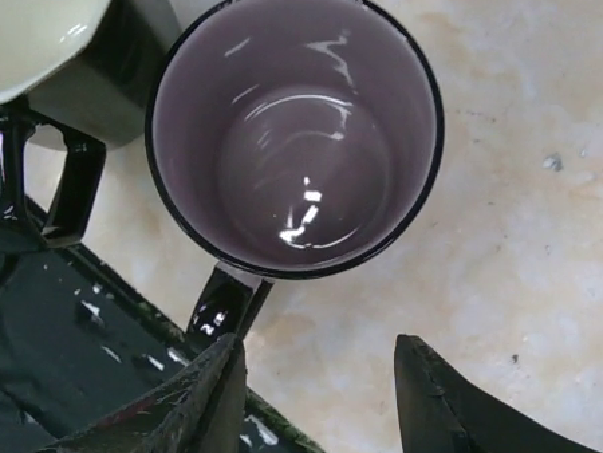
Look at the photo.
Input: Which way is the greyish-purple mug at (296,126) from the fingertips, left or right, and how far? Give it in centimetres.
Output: left: 1.4 cm
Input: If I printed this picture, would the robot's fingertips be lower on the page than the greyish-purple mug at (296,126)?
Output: yes
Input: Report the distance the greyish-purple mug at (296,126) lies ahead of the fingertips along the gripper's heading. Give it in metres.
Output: 0.127 m
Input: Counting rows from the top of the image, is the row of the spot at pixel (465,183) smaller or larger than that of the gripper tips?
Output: smaller
